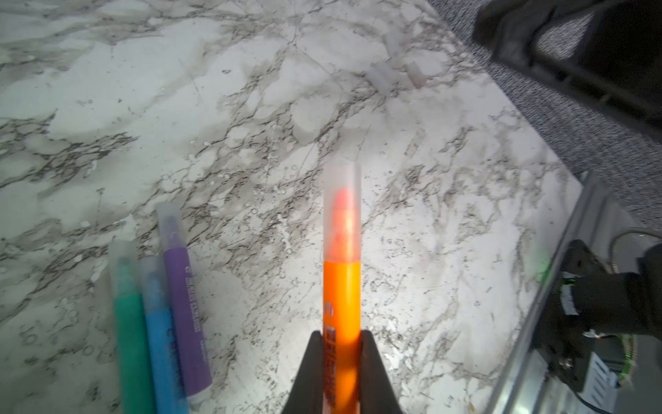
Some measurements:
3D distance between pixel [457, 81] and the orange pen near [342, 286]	449 mm.
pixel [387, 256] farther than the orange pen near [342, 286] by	157 mm.
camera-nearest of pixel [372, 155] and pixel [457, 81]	Pixel [372, 155].
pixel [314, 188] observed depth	240 mm.
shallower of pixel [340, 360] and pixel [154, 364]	Pixel [340, 360].
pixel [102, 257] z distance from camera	165 mm.
